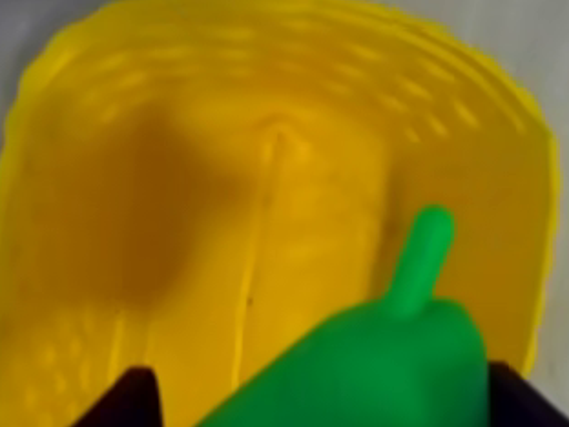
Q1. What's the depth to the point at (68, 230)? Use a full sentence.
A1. The distance between the lens and the point at (68, 230) is 0.258 m.

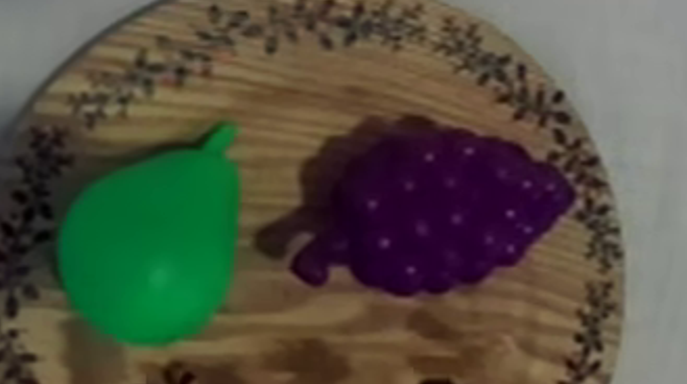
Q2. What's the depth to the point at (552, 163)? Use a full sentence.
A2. The distance between the lens and the point at (552, 163) is 0.382 m.

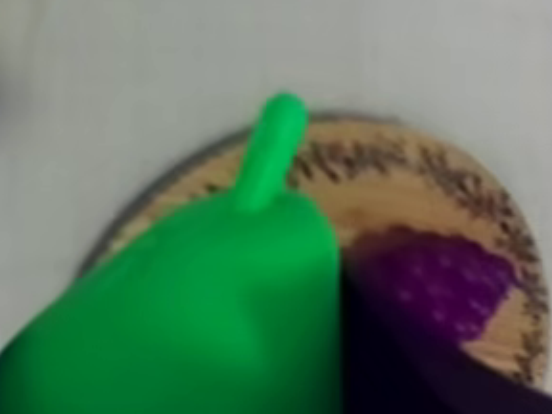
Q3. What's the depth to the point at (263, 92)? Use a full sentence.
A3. The distance between the lens and the point at (263, 92) is 0.400 m.

